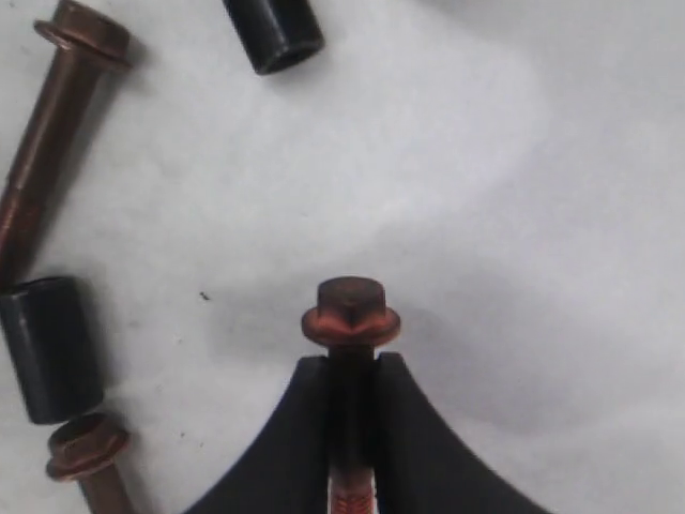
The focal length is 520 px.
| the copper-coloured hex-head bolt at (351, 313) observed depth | 4 inches |
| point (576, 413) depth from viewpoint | 6 inches |
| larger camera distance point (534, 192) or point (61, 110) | point (534, 192) |
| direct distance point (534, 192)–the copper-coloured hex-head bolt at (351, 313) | 3 inches |
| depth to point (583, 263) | 6 inches |
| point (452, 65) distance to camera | 5 inches |
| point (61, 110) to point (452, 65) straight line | 4 inches |
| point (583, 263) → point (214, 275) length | 4 inches |
